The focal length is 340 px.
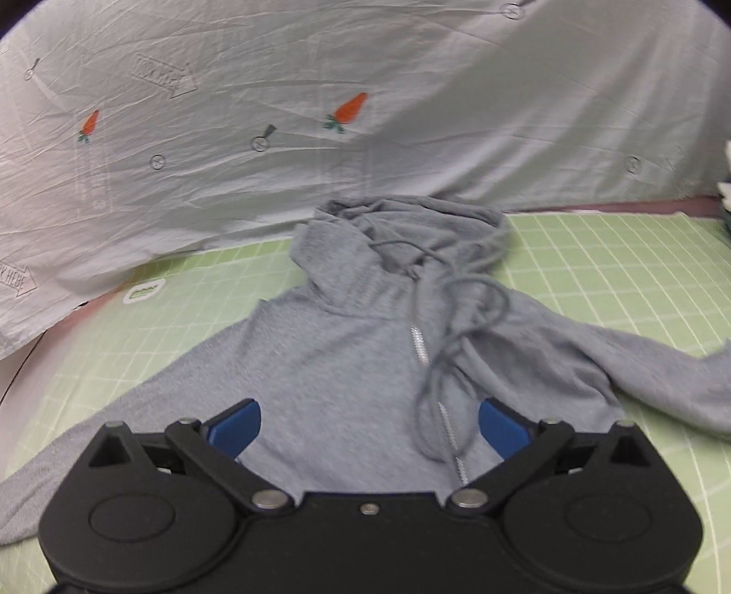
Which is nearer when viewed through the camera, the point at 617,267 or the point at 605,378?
the point at 605,378

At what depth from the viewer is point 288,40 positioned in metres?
0.337

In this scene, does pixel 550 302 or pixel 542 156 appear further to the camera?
pixel 542 156

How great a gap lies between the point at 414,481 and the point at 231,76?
0.534 metres

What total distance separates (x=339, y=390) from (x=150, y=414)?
0.204 meters

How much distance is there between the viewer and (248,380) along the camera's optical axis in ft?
0.950

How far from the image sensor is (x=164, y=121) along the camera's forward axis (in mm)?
403

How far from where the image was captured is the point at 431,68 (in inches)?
14.07

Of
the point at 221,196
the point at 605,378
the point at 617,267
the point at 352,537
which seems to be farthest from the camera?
the point at 221,196

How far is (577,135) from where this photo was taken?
385mm

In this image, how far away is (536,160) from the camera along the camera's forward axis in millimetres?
420

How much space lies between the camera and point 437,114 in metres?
0.405

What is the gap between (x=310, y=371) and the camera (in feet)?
0.925

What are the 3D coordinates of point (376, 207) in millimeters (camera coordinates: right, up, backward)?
(4, 156, -466)

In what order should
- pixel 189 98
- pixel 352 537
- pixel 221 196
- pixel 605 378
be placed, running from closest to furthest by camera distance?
pixel 352 537, pixel 605 378, pixel 189 98, pixel 221 196

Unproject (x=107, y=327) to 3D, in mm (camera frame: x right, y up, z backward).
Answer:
(-440, -16, -437)

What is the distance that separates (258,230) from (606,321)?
51.0 cm

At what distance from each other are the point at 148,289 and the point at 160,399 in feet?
0.976

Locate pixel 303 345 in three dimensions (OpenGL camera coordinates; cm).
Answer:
(-6.5, -2.6, -30.9)

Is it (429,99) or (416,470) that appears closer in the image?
(416,470)

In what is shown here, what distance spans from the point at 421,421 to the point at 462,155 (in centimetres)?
38.6

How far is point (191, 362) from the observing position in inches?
13.01

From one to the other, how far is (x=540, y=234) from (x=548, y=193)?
9.0cm
